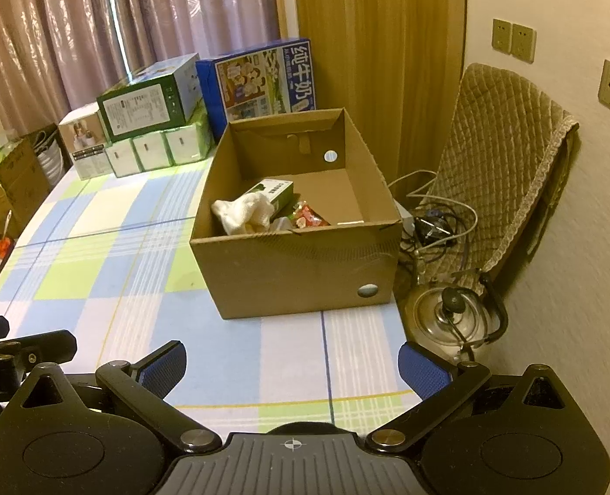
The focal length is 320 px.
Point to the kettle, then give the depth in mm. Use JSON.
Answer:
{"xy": [452, 313], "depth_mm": 523}

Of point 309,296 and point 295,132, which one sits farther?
point 295,132

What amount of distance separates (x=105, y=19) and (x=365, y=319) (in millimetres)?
1808

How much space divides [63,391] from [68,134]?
864 mm

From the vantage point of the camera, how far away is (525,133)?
1.839ft

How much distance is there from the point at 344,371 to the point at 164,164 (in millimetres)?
631

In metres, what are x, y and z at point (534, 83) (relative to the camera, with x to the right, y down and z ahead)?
(0.509, -0.372, 0.520)

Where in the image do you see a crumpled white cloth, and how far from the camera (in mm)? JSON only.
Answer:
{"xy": [246, 215], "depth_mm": 360}

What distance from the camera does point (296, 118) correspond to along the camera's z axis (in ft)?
1.802

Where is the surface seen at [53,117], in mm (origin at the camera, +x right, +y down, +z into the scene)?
(-1446, -790, 1359)

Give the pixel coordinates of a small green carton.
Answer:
(276, 191)

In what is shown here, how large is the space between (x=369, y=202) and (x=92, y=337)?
1.445 feet

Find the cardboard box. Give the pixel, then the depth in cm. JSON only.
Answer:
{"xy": [302, 269], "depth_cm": 33.8}

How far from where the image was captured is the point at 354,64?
80.4 cm

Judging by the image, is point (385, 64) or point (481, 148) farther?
point (385, 64)

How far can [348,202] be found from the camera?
550 millimetres

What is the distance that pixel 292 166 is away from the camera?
0.617 m

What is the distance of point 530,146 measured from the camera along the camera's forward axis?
55.2 centimetres

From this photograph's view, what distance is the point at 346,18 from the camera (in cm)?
71.0

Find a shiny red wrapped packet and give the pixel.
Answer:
(309, 219)

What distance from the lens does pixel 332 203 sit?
0.551m

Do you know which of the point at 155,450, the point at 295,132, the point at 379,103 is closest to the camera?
the point at 155,450
